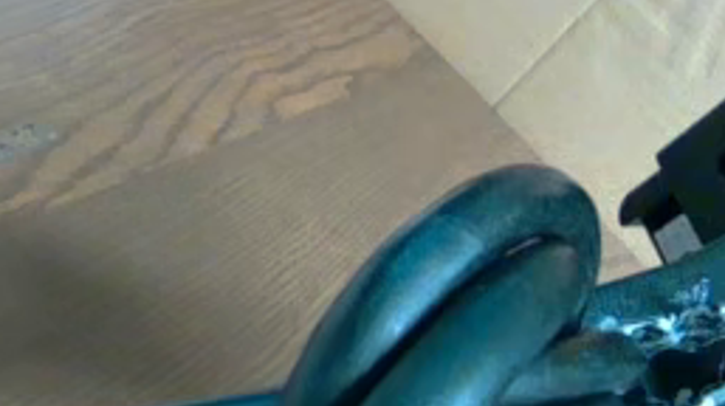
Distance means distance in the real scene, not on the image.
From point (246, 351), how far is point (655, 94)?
1.595 ft

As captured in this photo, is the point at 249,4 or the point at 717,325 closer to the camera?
the point at 717,325

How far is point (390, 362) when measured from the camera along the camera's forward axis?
3.06 inches

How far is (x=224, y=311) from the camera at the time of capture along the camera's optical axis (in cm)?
49.9

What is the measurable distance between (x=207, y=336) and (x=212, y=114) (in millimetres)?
188

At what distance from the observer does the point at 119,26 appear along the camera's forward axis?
61.3 cm

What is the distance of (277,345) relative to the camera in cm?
50.8

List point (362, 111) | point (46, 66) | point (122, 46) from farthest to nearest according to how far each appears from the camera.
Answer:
1. point (362, 111)
2. point (122, 46)
3. point (46, 66)

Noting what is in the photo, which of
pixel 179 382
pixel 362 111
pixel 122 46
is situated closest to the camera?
pixel 179 382

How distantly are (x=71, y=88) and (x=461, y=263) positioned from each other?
0.499m

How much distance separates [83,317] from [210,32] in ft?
0.992

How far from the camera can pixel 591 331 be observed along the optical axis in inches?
3.99

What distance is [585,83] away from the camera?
2.791 ft

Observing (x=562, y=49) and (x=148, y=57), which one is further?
(x=562, y=49)

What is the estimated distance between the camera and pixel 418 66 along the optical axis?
849 millimetres

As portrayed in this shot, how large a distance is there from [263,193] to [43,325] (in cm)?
20.4

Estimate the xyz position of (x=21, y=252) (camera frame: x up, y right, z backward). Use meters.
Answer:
(-0.024, -0.170, -0.438)

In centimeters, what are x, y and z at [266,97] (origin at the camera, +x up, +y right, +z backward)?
(7.6, -7.1, -66.8)

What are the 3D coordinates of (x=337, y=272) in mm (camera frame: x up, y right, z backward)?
(-44, -18, -582)

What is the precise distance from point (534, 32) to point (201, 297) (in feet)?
1.562

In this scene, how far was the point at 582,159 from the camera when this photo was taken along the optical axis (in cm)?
86.9

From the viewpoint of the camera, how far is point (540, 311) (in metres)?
0.087

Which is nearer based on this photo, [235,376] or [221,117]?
[235,376]
